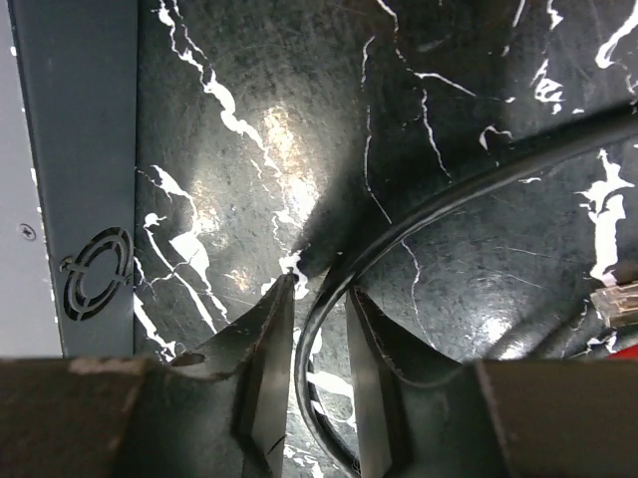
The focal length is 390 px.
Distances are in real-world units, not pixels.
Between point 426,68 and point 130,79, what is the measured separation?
9.2 centimetres

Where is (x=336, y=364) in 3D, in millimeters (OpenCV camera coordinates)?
(6, 54, 174)

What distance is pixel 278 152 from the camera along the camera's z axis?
0.129 meters

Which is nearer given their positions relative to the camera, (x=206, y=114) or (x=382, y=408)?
(x=382, y=408)

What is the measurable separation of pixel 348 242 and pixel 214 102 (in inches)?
2.55

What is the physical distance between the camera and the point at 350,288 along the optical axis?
14.2 cm

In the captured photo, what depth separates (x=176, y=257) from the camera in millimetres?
162

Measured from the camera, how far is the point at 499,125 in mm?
110

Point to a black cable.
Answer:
(449, 199)

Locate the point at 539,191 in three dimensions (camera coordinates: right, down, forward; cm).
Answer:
(6.5, -1.6, 11.6)

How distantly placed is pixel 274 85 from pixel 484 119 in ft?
0.205

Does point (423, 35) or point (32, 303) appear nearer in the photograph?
point (423, 35)

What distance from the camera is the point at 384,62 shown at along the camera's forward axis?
10.8 cm

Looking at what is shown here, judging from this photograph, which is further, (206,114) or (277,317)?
(206,114)

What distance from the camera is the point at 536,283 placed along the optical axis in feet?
0.433

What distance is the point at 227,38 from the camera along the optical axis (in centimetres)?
11.4

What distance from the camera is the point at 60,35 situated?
0.096 m

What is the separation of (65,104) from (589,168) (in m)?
0.147
